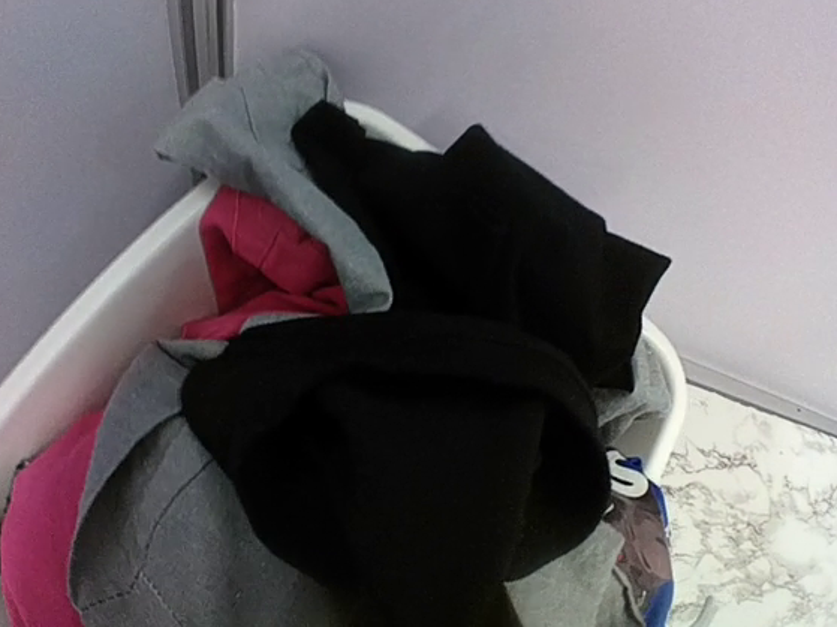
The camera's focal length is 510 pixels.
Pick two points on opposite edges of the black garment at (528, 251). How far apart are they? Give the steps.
Actual size ≈ 17.6 cm
Edges: (309, 168), (649, 298)
Apparent size = √((649 - 309)² + (298 - 168)²) = 364 px
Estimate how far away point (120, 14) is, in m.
0.213
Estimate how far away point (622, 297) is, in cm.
22.5
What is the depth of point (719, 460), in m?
0.449
